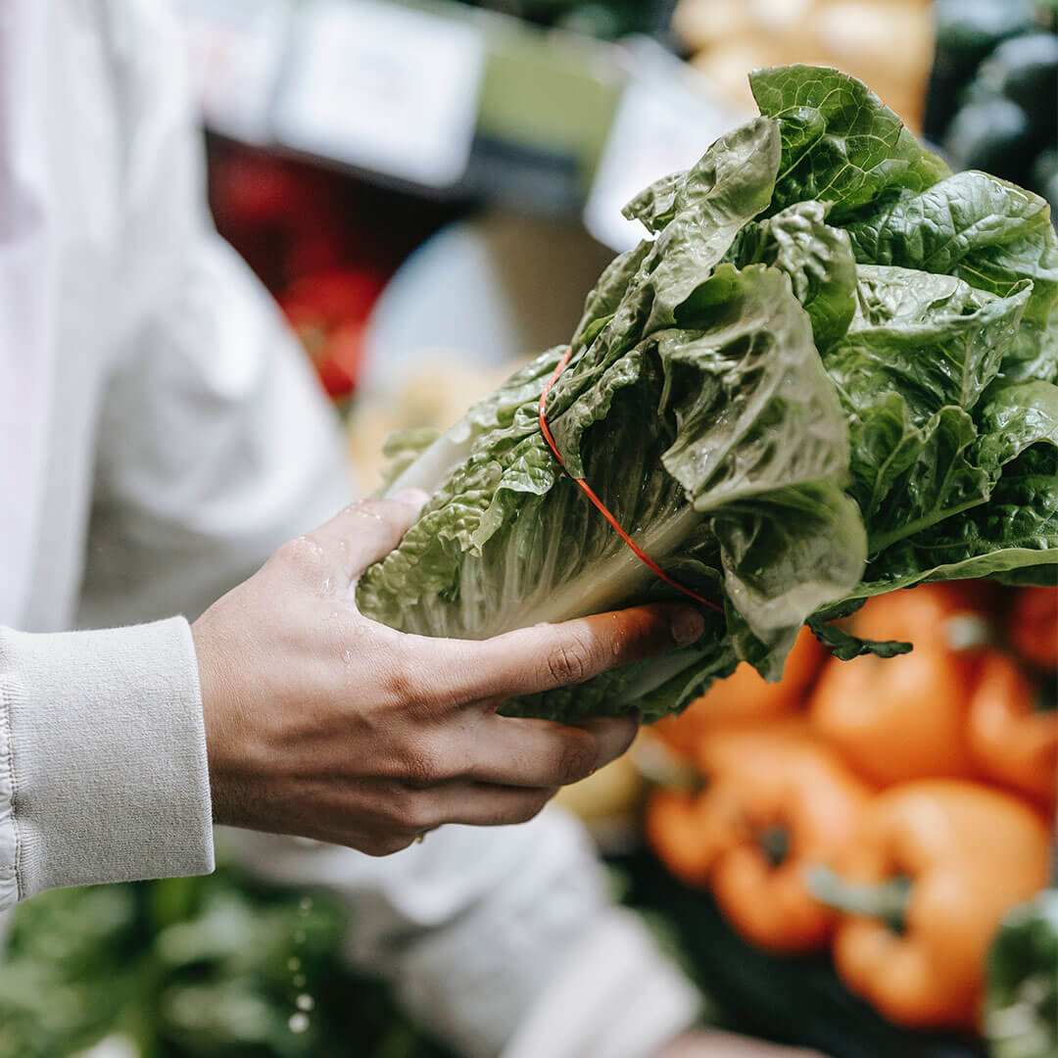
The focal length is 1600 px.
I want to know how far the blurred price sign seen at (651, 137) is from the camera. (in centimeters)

Its depth is about 77.6 centimeters.

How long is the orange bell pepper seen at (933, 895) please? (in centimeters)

Best guess, 10.0 centimeters.

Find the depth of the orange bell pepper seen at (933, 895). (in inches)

Around 25.4 inches.

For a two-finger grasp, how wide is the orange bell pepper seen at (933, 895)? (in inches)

I'd put it at 2.7 inches.

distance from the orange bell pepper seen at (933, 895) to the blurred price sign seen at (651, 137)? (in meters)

It comes to 0.376 meters.

